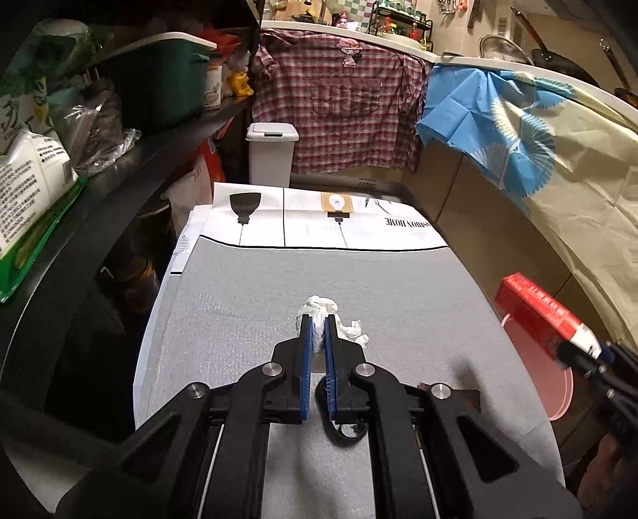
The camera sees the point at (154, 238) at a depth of 40.1 cm.
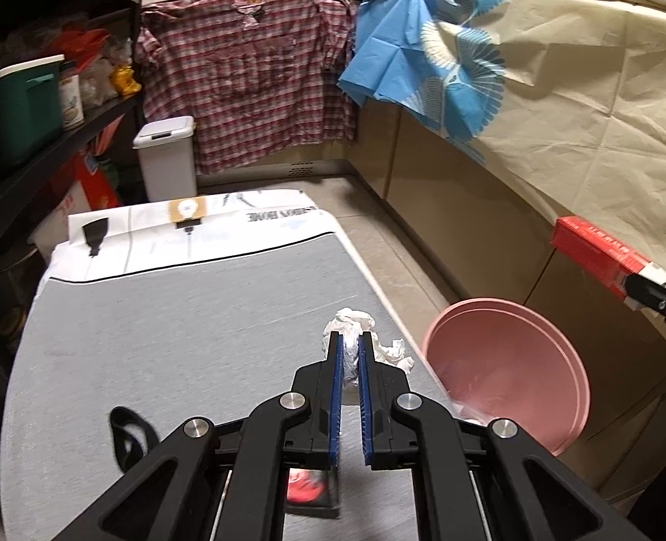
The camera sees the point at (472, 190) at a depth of 61.2 cm.
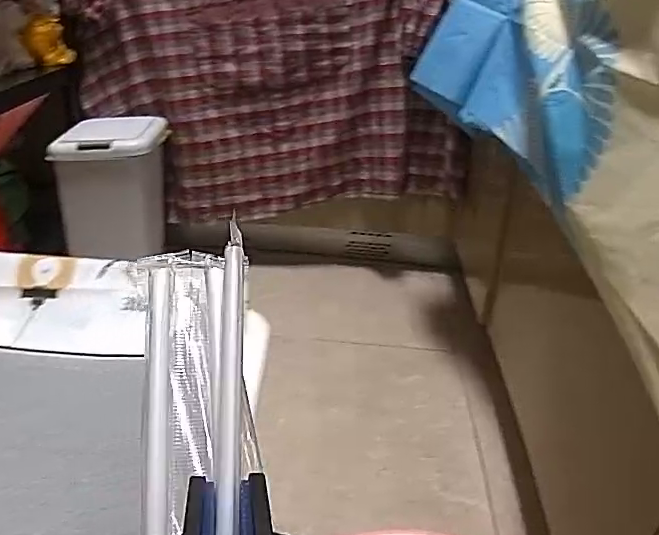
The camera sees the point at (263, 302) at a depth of 123.8 cm.
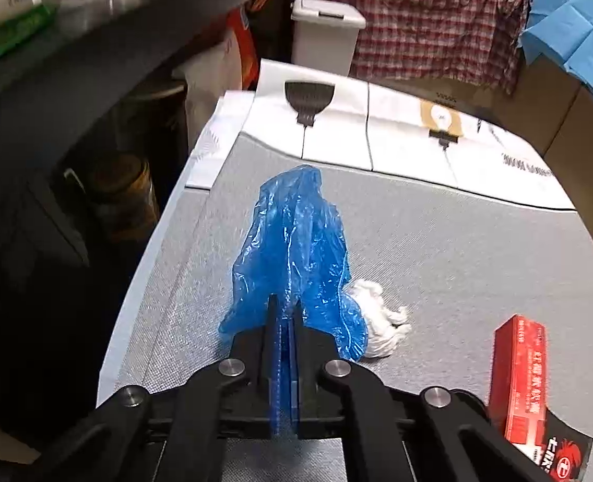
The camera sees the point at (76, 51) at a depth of 8.3 cm.
